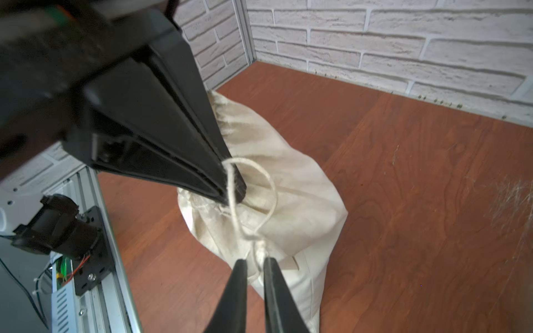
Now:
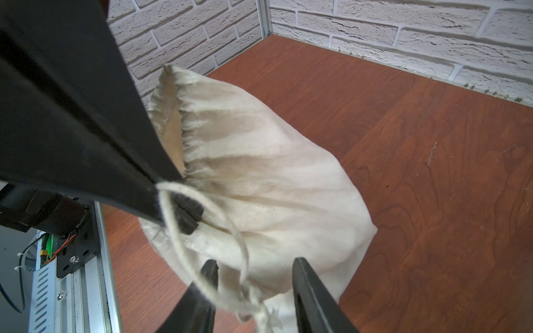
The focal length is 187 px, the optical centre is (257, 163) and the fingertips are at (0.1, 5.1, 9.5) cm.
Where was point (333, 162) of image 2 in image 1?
[316, 165]
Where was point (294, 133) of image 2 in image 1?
[287, 143]
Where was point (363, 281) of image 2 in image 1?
[347, 264]
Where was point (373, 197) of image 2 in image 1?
[351, 195]
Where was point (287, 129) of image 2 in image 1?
[283, 140]
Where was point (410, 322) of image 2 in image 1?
[385, 291]
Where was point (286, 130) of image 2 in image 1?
[283, 140]
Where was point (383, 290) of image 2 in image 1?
[363, 269]
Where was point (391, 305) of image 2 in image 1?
[370, 280]
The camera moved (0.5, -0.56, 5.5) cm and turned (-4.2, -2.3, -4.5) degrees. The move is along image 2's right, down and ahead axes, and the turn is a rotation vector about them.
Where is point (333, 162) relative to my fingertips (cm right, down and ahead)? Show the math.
In image 1: (316, 165)
Lens distortion: small
Without the rotation = (316, 165) rotated by (4.2, 2.3, 4.5) degrees = (325, 156)
Disparity in x = 325 − 333 = -8 px, too small to triangulate
Depth by eye ≈ 14.4 cm
Right of the camera = (x − centre x) × depth ÷ focal length = (333 − 257) × 14.4 ÷ 187 = 5.9 cm
Down from the camera = (y − centre y) × depth ÷ focal length = (162 − 163) × 14.4 ÷ 187 = -0.1 cm
Offset = (right, down, depth) − fingertips = (5.9, -0.1, 14.4) − (0.1, 5.1, 9.5) = (5.8, -5.2, 4.9) cm
Between the fingers? no
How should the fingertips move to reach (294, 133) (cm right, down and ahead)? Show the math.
In image 1: (287, 143)
Lens distortion: small
Without the rotation = (287, 143) rotated by (4.2, 2.3, 4.5) degrees = (297, 132)
Disparity in x = 297 − 294 = 3 px, too small to triangulate
Depth by eye ≈ 13.9 cm
Right of the camera = (x − centre x) × depth ÷ focal length = (294 − 257) × 13.9 ÷ 187 = 2.8 cm
Down from the camera = (y − centre y) × depth ÷ focal length = (133 − 163) × 13.9 ÷ 187 = -2.2 cm
Offset = (right, down, depth) − fingertips = (2.8, -2.2, 13.9) − (0.1, 5.1, 9.5) = (2.7, -7.3, 4.4) cm
Between the fingers? no
